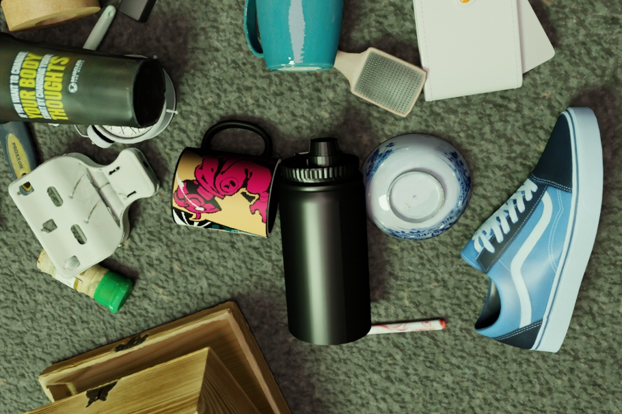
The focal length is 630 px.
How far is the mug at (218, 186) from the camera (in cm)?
65.0
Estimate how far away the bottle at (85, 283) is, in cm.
73.2
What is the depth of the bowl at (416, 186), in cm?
62.2
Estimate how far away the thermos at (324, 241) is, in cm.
63.2
